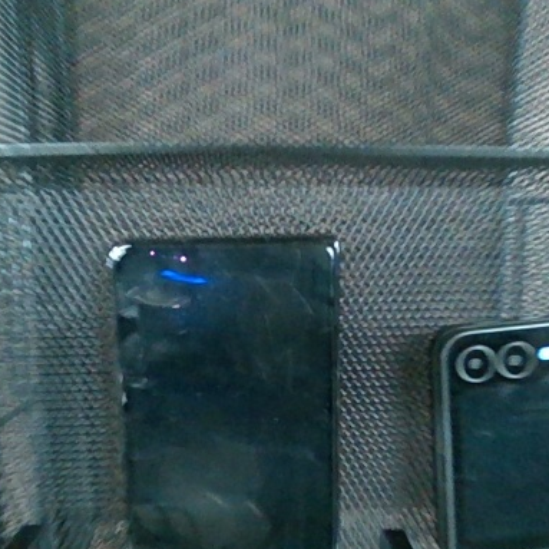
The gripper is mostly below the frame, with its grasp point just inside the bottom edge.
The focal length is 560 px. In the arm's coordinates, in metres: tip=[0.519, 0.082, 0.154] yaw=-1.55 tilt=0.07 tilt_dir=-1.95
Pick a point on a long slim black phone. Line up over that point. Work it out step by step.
Long slim black phone: pixel (225, 440)
Spot straight below the gripper: (220, 514)
Error right in the image ~ 0.003 m
Error up in the image ~ 0.025 m
Image right, in the arm's axes = (cos(yaw), sin(yaw)) = (cos(-1.55), sin(-1.55)) = (0.021, -1.000)
Image up, in the arm's axes = (-sin(yaw), cos(yaw)) = (1.000, 0.021)
Move = error right * image right + error up * image up = 0.003 * (0.021, -1.000) + 0.025 * (1.000, 0.021) = (0.025, -0.002) m
New position = tip + move = (0.519, 0.082) + (0.025, -0.002) = (0.544, 0.080) m
Length of the move = sqrt(0.025**2 + (-0.002)**2) = 0.025 m
Lined up before the move (within 0.02 m)? 0.025 >= 0.02, so no
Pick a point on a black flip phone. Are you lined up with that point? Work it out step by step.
Black flip phone: pixel (546, 440)
Spot straight below the gripper: (220, 514)
Error right in the image ~ 0.108 m
Error up in the image ~ 0.022 m
Image right, in the arm's axes = (cos(yaw), sin(yaw)) = (cos(-1.55), sin(-1.55)) = (0.021, -1.000)
Image up, in the arm's axes = (-sin(yaw), cos(yaw)) = (1.000, 0.021)
Move = error right * image right + error up * image up = 0.108 * (0.021, -1.000) + 0.022 * (1.000, 0.021) = (0.024, -0.108) m
New position = tip + move = (0.519, 0.082) + (0.024, -0.108) = (0.543, -0.026) m
Length of the move = sqrt(0.024**2 + (-0.108)**2) = 0.111 m
Lined up (within 0.02 m)? 0.111 >= 0.02, so no
